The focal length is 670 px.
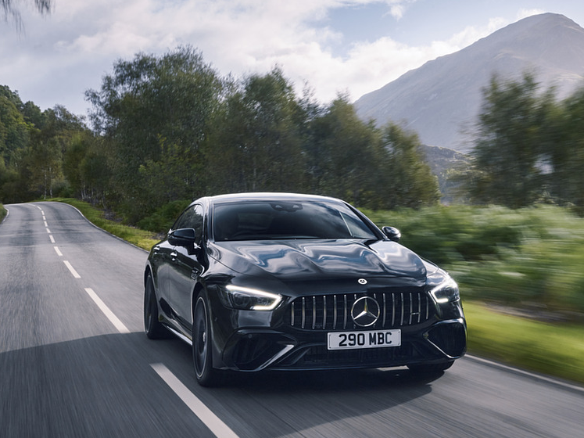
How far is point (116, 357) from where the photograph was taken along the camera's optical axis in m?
6.69

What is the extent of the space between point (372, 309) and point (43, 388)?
2.82 meters

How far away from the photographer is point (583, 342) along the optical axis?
6.65 meters

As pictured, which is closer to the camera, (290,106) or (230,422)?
(230,422)

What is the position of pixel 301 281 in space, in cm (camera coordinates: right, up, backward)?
(7, -46, -494)

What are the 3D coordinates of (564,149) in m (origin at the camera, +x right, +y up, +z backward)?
(11.63, 2.97, -29.31)

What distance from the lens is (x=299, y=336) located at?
482cm

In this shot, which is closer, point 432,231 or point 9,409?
point 9,409

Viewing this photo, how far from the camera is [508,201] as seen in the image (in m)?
30.4

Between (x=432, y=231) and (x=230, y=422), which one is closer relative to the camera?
(x=230, y=422)

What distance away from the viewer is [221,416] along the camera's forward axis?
15.1 ft

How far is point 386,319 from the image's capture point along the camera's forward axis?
16.2 feet

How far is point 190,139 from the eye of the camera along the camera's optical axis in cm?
4563

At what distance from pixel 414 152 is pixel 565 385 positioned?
38.4 meters

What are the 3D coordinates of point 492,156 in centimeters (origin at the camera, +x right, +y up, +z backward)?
(932, 293, -3165)

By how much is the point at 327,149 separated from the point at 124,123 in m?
17.6

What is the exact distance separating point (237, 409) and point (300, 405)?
0.46m

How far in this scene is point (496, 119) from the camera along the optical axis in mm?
32029

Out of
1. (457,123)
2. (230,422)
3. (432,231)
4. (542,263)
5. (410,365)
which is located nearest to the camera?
(230,422)

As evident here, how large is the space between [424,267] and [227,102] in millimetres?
36571

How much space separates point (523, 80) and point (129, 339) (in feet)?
92.9

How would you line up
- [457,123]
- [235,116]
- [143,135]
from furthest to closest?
1. [143,135]
2. [235,116]
3. [457,123]

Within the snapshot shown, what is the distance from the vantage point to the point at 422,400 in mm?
5008
